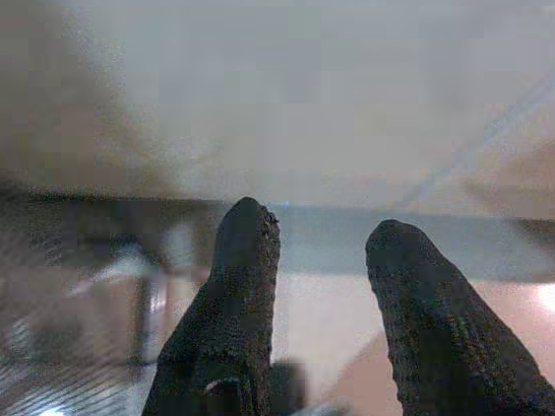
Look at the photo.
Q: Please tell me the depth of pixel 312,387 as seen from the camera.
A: 596 mm
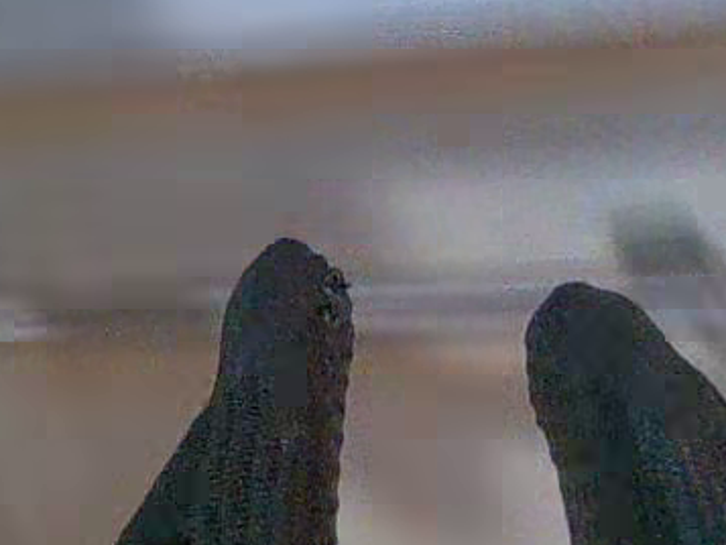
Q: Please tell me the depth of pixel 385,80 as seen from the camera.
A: 148 mm
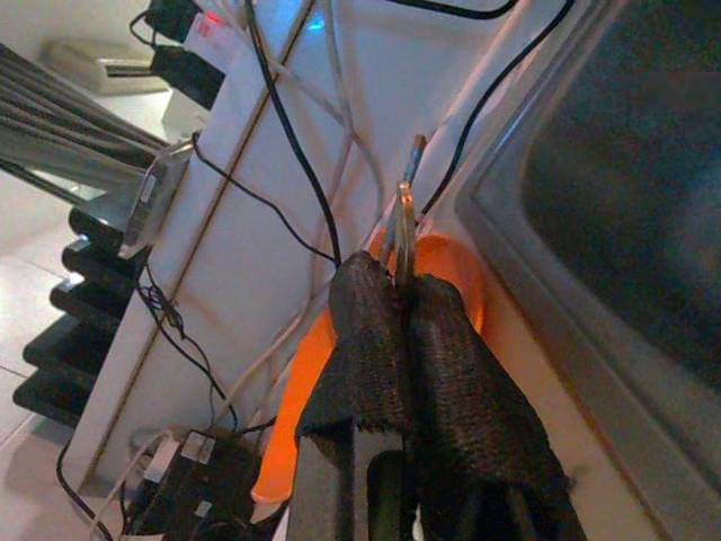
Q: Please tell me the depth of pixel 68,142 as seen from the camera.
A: 1586 mm
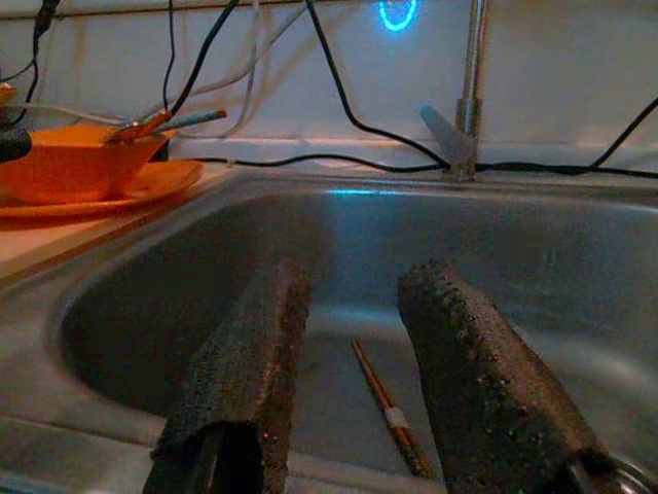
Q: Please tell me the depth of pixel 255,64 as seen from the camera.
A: 511 mm
